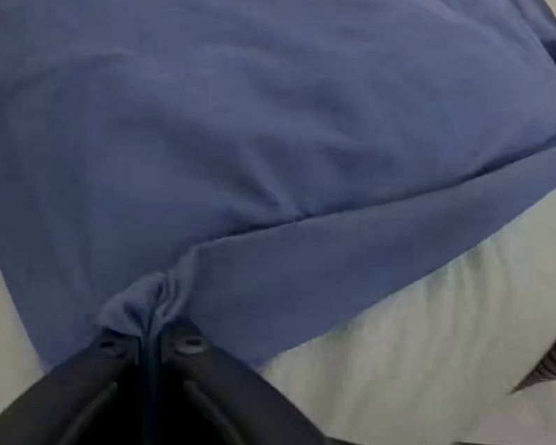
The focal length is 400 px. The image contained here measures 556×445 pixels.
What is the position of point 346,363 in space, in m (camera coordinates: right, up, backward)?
(0.031, -0.058, -0.164)

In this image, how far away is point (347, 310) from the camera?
16.9 cm

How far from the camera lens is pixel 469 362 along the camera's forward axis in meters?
0.19

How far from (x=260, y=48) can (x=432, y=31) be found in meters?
0.16

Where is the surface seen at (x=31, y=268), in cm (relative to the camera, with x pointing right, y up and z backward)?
(-8.5, -1.9, -12.0)

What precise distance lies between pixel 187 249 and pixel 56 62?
108 millimetres

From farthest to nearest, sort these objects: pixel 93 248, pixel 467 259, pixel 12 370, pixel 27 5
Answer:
pixel 467 259
pixel 27 5
pixel 93 248
pixel 12 370

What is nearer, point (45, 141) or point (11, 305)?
point (11, 305)

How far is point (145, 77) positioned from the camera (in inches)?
6.46

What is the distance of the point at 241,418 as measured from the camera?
0.237 feet

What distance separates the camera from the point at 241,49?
0.20 metres

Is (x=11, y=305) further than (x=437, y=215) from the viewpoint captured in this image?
No

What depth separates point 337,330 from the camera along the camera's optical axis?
0.550ft

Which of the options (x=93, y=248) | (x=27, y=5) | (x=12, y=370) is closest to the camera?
(x=12, y=370)

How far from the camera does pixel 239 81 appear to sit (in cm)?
18.4

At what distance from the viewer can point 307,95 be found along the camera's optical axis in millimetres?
197

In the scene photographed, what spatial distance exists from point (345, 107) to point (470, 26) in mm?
204

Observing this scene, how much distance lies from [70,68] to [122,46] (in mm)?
30

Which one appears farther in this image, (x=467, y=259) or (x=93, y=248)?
(x=467, y=259)

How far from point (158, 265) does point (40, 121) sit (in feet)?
0.26

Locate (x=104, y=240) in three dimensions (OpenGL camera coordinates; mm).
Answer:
(-62, -8, -133)

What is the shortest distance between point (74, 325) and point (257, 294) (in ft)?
0.22

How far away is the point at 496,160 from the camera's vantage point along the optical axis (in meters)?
0.25
